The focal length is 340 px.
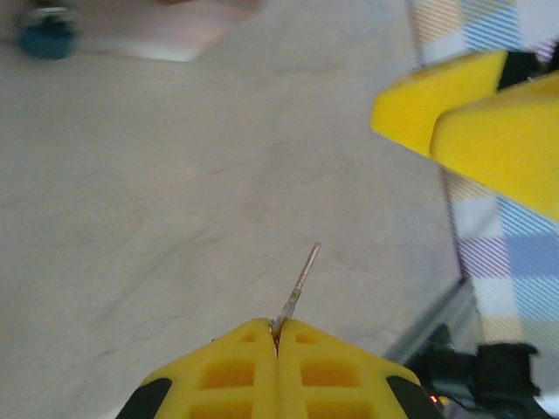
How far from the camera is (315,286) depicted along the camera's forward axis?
1.192 feet

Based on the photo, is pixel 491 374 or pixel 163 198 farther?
pixel 491 374

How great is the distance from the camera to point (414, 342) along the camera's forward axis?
0.514m

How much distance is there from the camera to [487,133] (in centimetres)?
9.4

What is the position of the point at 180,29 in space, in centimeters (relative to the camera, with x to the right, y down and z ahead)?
(-6.2, -11.9, 22.3)

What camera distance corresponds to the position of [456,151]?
0.333ft

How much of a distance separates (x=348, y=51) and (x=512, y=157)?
1.468 feet

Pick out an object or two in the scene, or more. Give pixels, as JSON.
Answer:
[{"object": "key", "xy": [303, 275]}]

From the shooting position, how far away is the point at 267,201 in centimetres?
32.8

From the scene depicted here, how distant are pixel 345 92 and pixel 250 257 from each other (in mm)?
282

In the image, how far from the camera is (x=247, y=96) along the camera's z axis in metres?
0.327

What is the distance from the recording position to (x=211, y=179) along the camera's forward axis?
28.4 cm

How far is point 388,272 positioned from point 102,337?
1.255ft

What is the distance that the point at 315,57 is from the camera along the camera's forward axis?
16.60 inches

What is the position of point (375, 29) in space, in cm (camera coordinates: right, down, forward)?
(16.6, -30.0, 56.1)

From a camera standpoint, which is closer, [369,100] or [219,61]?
[219,61]

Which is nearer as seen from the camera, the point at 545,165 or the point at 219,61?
the point at 545,165

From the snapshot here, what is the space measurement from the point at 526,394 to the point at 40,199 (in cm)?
54.1
